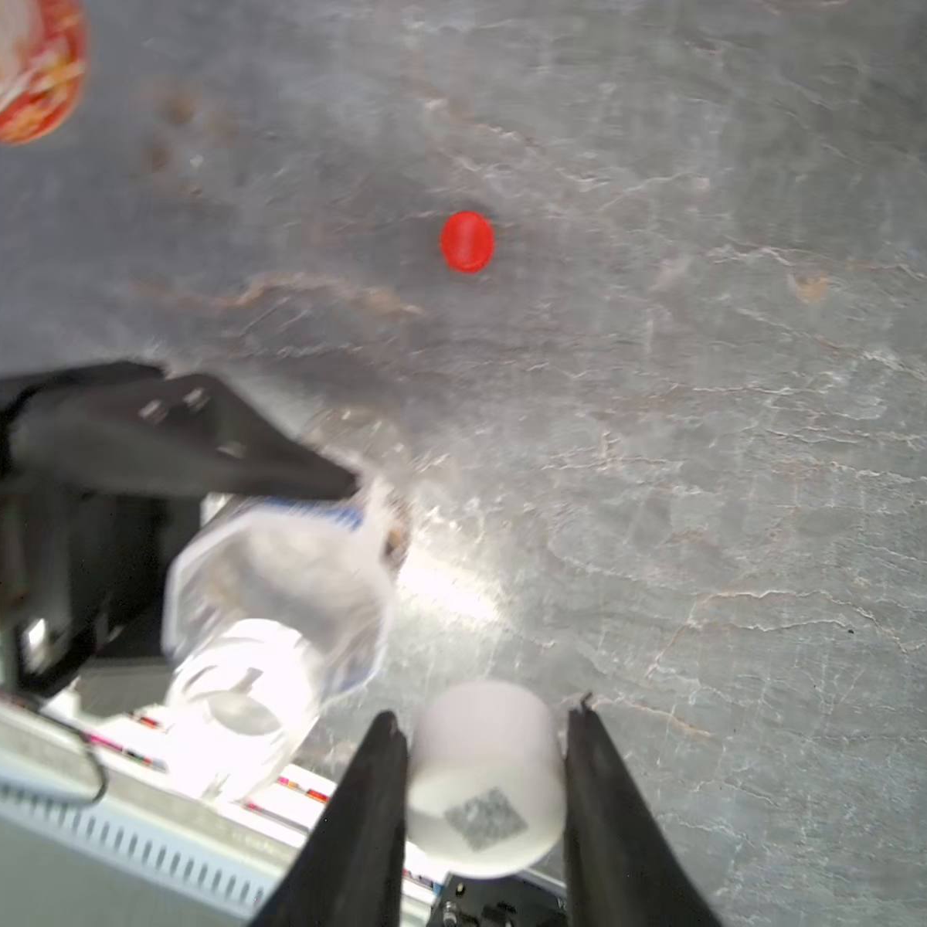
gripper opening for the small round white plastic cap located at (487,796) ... 1.0 in.
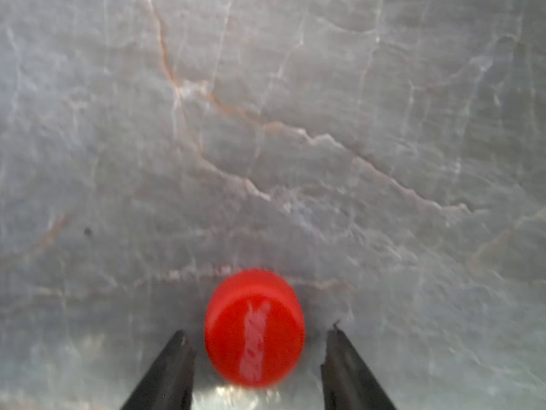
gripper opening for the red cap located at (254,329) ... 1.1 in.
